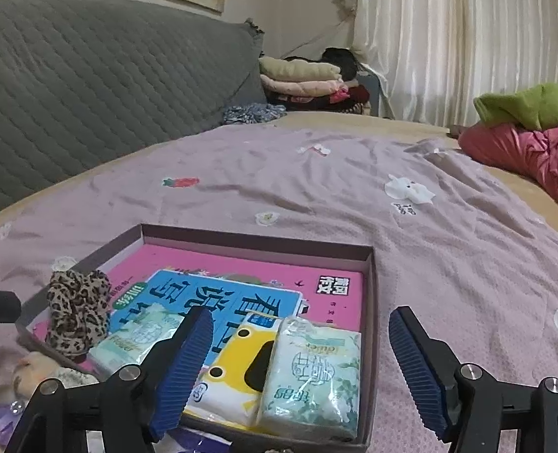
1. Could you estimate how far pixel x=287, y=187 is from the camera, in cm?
It's roughly 52.8 centimetres from the lens.
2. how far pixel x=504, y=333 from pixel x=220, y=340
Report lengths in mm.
I'd say 247 millimetres.
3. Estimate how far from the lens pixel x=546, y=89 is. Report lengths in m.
It's 0.599 metres away.
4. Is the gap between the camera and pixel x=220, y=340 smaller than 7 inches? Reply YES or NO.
NO
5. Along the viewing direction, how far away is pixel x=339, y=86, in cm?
Estimated at 171.8 centimetres.
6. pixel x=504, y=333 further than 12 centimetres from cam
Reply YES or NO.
YES
